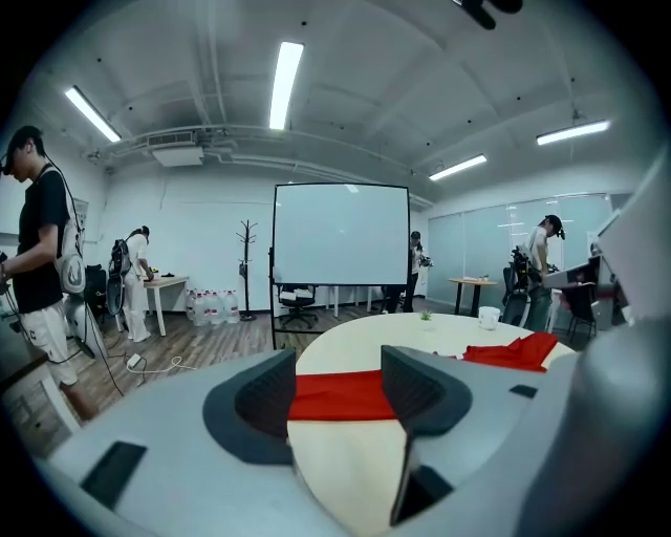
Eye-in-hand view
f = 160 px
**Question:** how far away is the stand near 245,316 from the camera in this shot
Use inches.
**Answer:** 101.0 inches

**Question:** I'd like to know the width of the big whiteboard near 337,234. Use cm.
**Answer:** 116.8 centimeters

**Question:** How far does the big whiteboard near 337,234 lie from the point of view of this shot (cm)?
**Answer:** 129.9 centimeters

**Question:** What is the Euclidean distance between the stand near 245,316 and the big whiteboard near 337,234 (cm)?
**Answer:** 235.5 centimeters

